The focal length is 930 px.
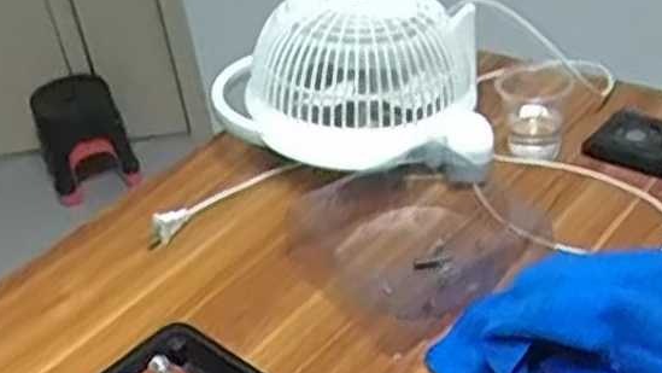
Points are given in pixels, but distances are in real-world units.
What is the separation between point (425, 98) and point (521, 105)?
9.7cm

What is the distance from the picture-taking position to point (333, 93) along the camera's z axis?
0.88 metres

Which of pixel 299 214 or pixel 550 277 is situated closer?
pixel 550 277

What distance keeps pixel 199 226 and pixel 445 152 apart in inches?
9.31

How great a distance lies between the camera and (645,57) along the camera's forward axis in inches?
34.56

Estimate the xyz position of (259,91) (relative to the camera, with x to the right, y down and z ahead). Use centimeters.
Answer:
(-7.2, -9.6, 94.8)

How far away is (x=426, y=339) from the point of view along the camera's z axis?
70.5 centimetres

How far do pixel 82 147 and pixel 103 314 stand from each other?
5.506ft

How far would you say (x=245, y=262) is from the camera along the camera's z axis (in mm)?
793

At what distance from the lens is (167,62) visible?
2842 millimetres

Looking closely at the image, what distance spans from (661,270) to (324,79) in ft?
1.24

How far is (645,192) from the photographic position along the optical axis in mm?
824

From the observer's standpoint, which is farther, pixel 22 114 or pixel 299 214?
pixel 22 114

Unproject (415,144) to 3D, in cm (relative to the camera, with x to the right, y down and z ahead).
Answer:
(8.0, -4.0, 88.9)

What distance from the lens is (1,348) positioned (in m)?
0.76

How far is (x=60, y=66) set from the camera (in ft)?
9.12

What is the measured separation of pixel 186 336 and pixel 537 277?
252 millimetres

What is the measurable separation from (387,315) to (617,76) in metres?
0.41

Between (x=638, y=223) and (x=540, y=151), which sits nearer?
(x=638, y=223)

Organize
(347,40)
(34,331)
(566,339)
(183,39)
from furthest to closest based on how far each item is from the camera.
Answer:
(183,39), (347,40), (34,331), (566,339)

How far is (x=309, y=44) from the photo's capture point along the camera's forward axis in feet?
2.92

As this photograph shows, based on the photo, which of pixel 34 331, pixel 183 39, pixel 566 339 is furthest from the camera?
pixel 183 39

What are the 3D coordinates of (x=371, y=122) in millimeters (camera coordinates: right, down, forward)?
(39, -61, 896)
